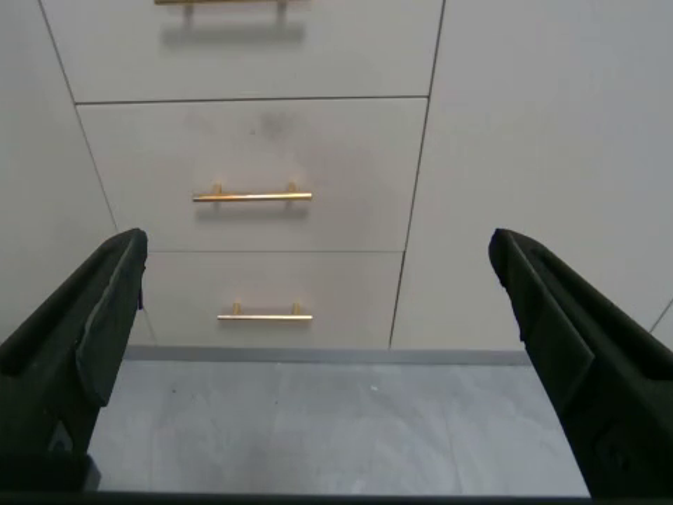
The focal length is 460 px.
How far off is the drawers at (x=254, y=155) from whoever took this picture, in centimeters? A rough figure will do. 56 cm
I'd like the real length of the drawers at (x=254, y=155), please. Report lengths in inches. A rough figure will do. 16 in
